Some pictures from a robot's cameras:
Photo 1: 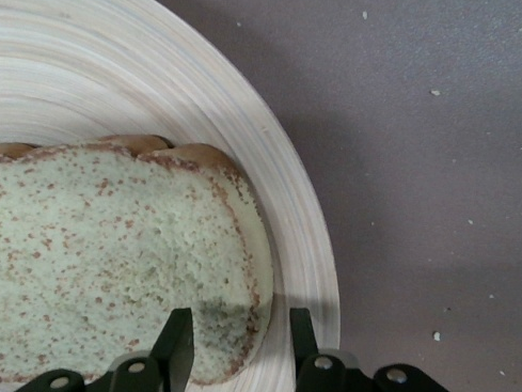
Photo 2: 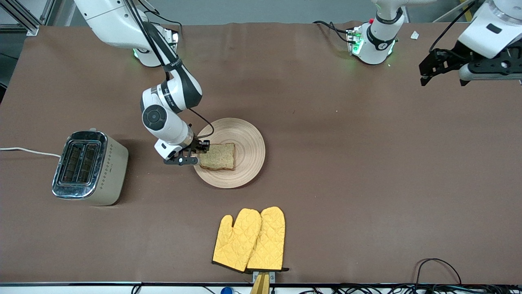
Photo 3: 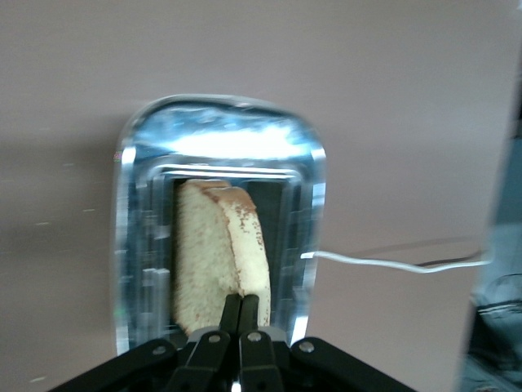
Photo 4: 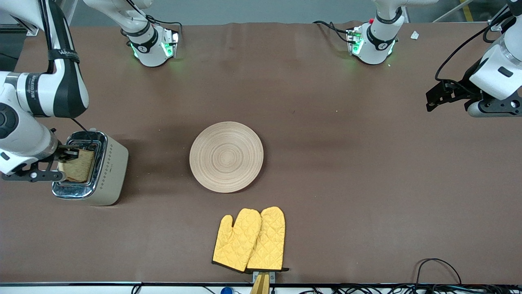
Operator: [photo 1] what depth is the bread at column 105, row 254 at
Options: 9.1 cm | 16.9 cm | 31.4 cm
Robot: 16.9 cm
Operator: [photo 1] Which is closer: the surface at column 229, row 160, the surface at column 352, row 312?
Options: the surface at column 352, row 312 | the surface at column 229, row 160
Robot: the surface at column 229, row 160
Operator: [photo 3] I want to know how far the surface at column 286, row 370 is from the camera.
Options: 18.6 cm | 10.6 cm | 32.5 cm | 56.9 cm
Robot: 10.6 cm
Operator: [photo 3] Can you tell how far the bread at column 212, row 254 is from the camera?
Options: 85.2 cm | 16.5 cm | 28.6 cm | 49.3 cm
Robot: 16.5 cm
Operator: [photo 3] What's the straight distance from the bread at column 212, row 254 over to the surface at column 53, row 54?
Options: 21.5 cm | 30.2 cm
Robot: 30.2 cm
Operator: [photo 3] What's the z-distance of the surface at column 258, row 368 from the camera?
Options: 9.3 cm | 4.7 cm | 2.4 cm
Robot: 9.3 cm
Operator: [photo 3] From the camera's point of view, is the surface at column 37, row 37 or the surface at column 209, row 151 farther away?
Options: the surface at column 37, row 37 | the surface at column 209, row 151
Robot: the surface at column 37, row 37
